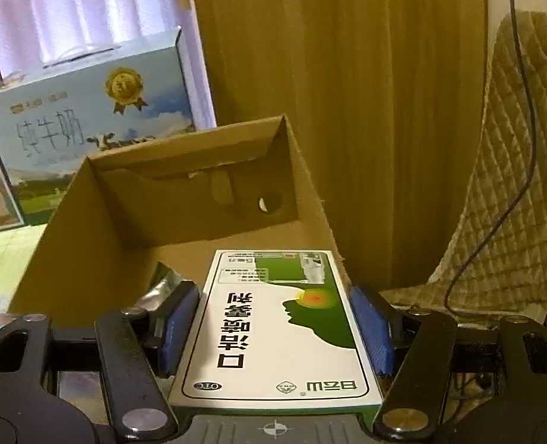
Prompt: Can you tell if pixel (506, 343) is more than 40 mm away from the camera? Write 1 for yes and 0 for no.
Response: 1

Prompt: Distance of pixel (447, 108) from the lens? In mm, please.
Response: 747

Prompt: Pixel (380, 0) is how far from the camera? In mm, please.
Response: 615

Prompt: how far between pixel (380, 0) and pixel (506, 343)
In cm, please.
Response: 66.1

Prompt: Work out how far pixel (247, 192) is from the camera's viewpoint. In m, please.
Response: 0.459

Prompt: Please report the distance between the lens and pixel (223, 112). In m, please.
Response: 0.667

